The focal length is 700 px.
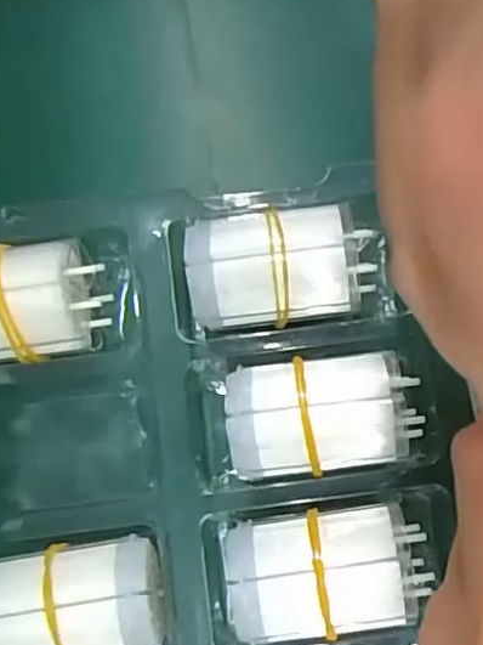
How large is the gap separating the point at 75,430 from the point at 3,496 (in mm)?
35

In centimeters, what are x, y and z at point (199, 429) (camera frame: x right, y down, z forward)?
(-1.6, 4.2, 26.9)

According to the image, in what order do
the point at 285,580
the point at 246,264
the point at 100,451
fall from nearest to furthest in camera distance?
the point at 285,580
the point at 246,264
the point at 100,451

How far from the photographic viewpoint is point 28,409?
26.9 cm

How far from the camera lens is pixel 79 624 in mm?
213

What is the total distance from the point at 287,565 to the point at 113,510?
3.05 inches

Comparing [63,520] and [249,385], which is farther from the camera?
[63,520]

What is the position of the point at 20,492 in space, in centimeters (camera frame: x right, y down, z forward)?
(-8.1, 6.3, 26.1)

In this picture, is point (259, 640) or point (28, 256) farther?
point (28, 256)

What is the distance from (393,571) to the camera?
211 mm

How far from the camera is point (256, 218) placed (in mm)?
249

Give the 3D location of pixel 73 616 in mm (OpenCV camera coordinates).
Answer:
(-52, 91, 214)

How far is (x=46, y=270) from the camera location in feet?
0.807

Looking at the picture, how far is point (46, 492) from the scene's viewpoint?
261 mm

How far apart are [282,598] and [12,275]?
13.9 centimetres

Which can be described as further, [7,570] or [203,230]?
[203,230]

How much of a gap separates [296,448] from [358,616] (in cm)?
5.7

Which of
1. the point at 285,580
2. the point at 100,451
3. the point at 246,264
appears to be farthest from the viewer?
the point at 100,451

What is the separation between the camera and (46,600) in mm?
216

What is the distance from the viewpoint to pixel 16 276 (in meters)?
0.245

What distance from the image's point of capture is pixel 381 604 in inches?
8.36

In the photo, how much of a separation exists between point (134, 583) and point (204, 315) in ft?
0.301
